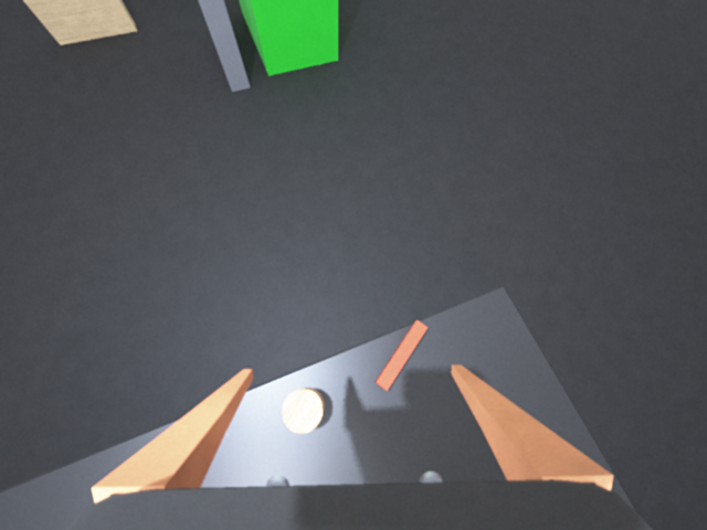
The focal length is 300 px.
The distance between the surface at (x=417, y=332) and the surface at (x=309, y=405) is 136 mm.
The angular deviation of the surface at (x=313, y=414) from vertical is 89 deg.
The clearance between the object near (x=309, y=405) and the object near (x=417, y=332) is 58 mm.
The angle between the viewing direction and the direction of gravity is 21 deg.
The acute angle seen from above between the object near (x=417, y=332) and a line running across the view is 53 deg.
